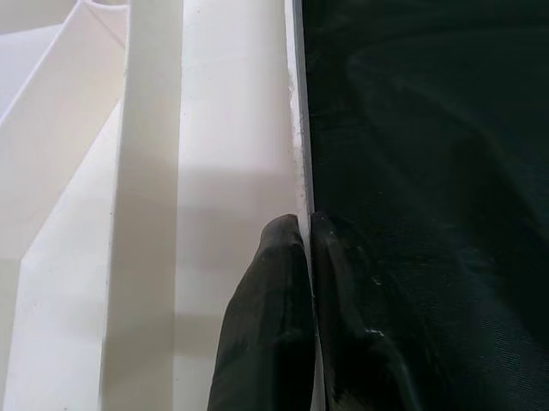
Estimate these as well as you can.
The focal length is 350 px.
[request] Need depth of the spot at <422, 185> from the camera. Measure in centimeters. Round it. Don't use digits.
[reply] Fifteen centimetres
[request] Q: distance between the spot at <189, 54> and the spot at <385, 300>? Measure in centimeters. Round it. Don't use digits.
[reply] Seventeen centimetres
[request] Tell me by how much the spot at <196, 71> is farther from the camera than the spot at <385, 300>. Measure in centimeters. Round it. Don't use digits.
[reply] Twelve centimetres
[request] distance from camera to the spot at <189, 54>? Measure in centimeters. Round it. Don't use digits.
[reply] Nineteen centimetres
